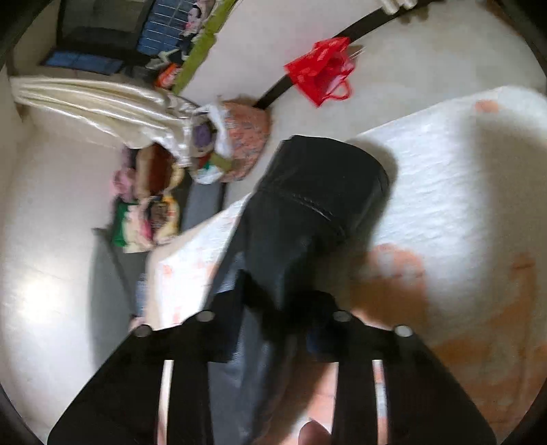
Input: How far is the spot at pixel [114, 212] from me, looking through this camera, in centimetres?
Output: 128.3 cm
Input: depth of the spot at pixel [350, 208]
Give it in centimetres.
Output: 10.6 cm
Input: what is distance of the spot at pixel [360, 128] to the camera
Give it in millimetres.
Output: 706 mm
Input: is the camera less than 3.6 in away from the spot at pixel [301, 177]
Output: No
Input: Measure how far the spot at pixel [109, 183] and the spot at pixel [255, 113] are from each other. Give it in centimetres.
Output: 166.6 cm
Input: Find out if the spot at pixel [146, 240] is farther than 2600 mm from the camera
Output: No
